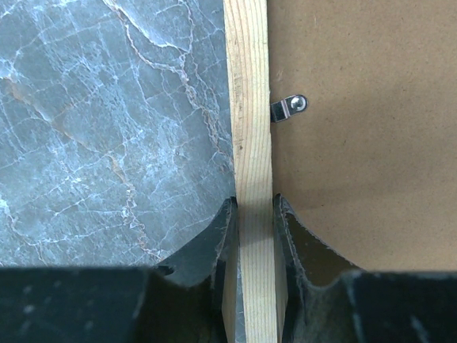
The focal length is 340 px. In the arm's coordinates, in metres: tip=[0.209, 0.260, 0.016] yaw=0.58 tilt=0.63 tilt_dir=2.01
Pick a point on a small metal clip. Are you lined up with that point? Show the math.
Small metal clip: pixel (291, 105)
Where the gripper would land if lowered straight down: (257, 205)
Offset right in the image ≈ 0.014 m
Offset up in the image ≈ 0.043 m
Image right, in the arm's axes = (cos(yaw), sin(yaw)) = (cos(0.58), sin(0.58)) = (0.836, 0.548)
Image up, in the arm's axes = (-sin(yaw), cos(yaw)) = (-0.548, 0.836)
Move = offset right × image right + offset up × image up = 0.014 × (0.836, 0.548) + 0.043 × (-0.548, 0.836) = (-0.012, 0.044) m
Target = tip + move = (0.209, 0.260) + (-0.012, 0.044) = (0.197, 0.304) m
Length of the move = √((-0.012)² + 0.044²) = 0.046 m
Lined up (within 0.02 m)? 0.046 ≥ 0.02, so no
